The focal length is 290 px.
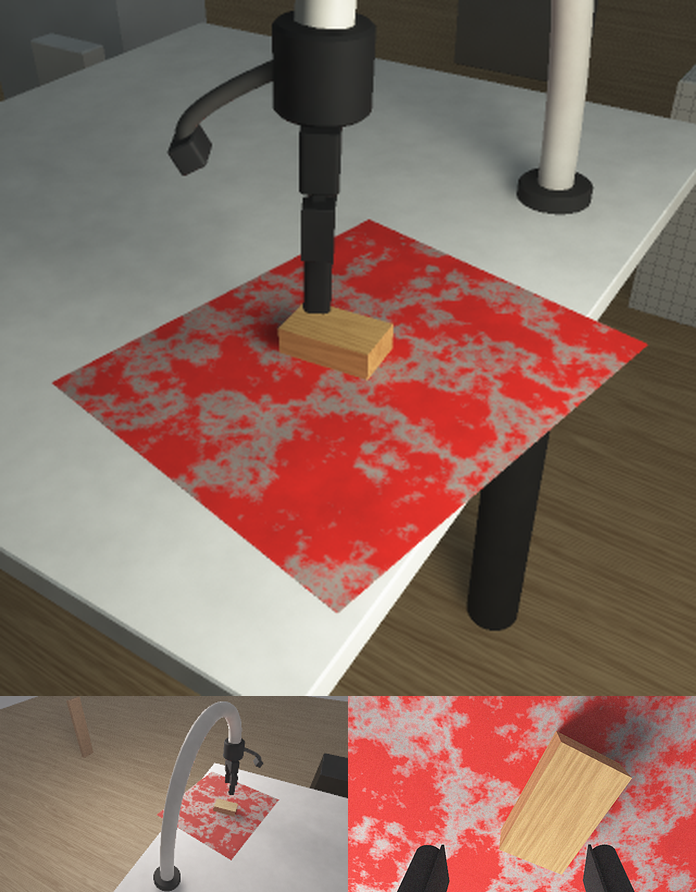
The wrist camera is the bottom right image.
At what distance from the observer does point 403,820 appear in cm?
23.8

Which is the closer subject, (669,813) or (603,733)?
(603,733)

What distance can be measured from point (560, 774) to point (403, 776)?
11.9 centimetres

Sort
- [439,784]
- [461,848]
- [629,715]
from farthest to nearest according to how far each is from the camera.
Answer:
[461,848] → [439,784] → [629,715]

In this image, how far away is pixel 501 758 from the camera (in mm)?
214

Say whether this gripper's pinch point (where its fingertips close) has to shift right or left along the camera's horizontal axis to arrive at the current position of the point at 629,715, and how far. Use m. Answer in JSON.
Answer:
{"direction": "right", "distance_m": 0.077}

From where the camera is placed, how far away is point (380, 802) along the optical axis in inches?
9.05

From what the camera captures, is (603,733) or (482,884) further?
(482,884)

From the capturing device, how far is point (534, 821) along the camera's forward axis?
20.6 centimetres

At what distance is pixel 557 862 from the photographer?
22.2cm

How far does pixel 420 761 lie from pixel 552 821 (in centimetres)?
10.7

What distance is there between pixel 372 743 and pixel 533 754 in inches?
4.61

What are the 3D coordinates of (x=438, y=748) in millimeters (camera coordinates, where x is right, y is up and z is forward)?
(-61, 33, 211)

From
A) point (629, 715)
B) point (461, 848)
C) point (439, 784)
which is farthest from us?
point (461, 848)

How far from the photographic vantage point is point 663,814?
0.236 meters

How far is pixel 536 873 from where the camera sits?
10.35 inches

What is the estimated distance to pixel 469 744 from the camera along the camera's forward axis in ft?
0.687

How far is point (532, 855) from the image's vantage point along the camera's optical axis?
219 mm

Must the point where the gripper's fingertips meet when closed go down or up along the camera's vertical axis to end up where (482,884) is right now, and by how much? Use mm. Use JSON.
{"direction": "down", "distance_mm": 51}

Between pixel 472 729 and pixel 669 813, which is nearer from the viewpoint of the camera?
pixel 472 729

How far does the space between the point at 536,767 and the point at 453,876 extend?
129 mm

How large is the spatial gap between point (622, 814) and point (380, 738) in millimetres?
193

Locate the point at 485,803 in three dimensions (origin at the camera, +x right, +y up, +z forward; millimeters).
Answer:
(-29, -7, 231)

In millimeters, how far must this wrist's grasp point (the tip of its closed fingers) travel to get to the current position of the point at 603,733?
119

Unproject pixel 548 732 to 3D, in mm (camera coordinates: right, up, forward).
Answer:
(19, 44, 206)

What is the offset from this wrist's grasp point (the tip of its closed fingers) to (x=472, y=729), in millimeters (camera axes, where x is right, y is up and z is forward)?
(-33, 78, 67)
